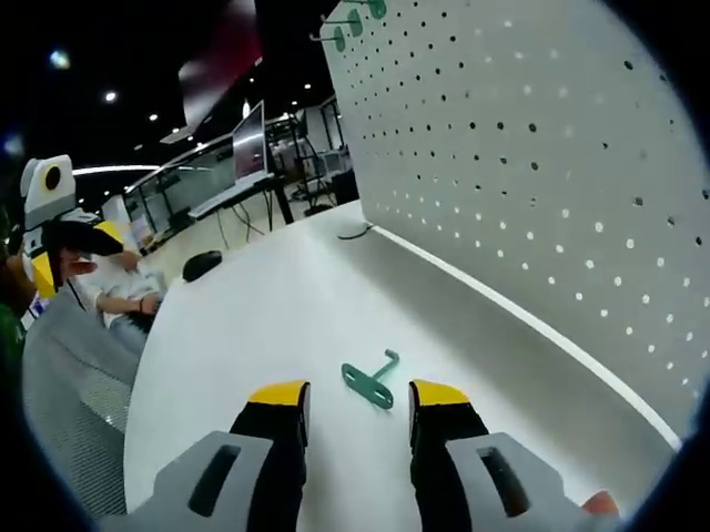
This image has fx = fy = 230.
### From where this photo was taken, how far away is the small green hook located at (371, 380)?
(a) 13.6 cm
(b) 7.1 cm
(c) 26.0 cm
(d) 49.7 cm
a

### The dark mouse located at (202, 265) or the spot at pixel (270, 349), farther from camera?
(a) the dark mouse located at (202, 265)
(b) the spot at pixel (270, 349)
a

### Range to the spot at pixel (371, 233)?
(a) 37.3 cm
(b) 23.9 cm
a

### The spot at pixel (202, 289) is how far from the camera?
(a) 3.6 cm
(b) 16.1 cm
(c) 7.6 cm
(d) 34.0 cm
d

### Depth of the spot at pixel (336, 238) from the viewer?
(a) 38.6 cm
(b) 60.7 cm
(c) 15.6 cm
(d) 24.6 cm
a

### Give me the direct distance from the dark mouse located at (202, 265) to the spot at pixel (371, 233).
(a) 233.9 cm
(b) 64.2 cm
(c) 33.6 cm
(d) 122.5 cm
c

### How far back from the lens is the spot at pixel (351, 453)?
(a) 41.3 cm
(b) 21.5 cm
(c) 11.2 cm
c

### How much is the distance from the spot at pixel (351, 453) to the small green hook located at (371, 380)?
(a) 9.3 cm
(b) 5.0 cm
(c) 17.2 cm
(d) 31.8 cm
b

